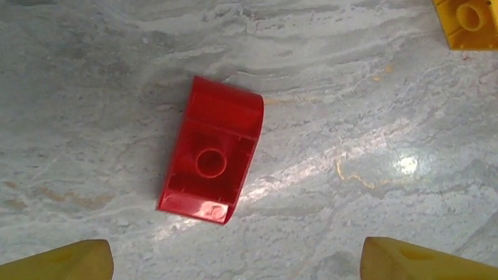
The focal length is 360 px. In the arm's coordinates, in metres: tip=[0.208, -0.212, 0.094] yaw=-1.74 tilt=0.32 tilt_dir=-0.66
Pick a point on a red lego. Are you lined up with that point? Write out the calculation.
Red lego: pixel (222, 120)
Where the gripper would land: (213, 183)
Offset right in the picture ≈ 0.004 m
Offset up in the picture ≈ 0.027 m
Picture right, in the arm's axes = (cos(yaw), sin(yaw)) = (cos(-1.74), sin(-1.74)) = (-0.168, -0.986)
Picture up, in the arm's axes = (-sin(yaw), cos(yaw)) = (0.986, -0.168)
Move = offset right * picture right + offset up * picture up = 0.004 * (-0.168, -0.986) + 0.027 * (0.986, -0.168) = (0.026, -0.008) m
Target = tip + move = (0.208, -0.212) + (0.026, -0.008) = (0.234, -0.220) m
Distance to move = sqrt(0.026^2 + (-0.008)^2) = 0.027 m
Lined up (within 0.02 m)? 0.027 >= 0.02, so no
